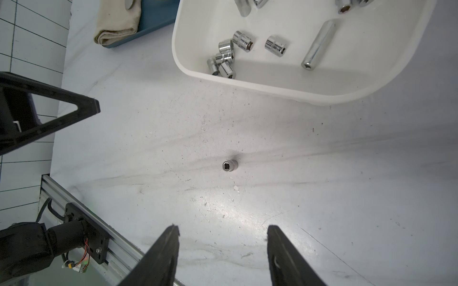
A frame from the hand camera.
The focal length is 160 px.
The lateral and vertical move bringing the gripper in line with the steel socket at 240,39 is one inch right and four inches up.
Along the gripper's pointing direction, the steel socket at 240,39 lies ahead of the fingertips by eight inches.
